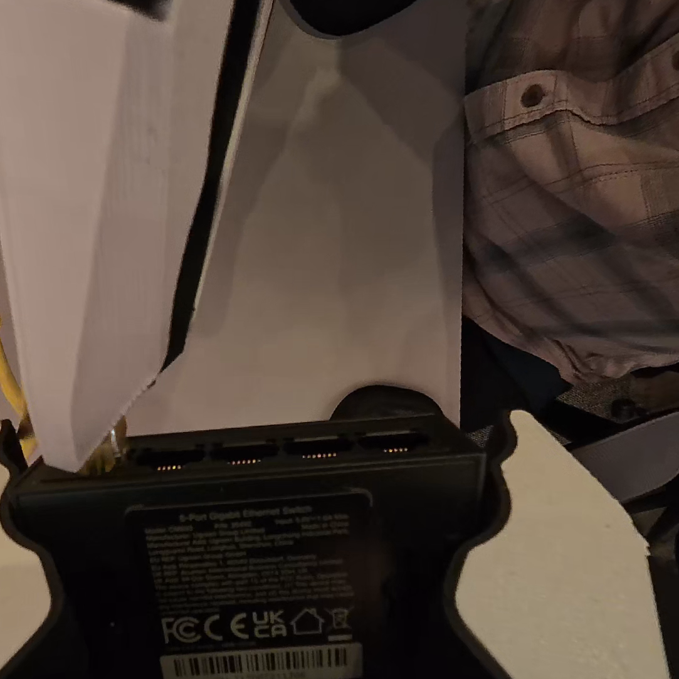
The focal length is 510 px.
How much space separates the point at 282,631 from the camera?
87 mm

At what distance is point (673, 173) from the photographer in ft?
1.16

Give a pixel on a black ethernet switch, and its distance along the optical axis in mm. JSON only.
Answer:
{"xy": [247, 570], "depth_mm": 83}

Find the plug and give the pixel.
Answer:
(107, 456)

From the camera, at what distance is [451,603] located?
0.07 meters

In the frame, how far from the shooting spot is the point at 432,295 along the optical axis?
0.48 meters

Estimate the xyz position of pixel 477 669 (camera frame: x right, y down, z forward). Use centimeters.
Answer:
(1.7, 4.2, 6.1)

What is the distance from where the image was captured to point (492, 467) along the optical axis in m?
0.10

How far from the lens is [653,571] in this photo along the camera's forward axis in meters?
0.08

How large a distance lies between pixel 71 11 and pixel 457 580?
0.08 m

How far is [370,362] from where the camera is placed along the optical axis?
0.47 m

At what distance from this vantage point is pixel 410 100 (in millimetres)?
438

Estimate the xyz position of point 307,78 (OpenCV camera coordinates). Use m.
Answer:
(-0.029, -0.172, 0.395)

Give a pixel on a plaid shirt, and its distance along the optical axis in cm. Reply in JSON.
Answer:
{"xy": [668, 133], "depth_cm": 35.8}
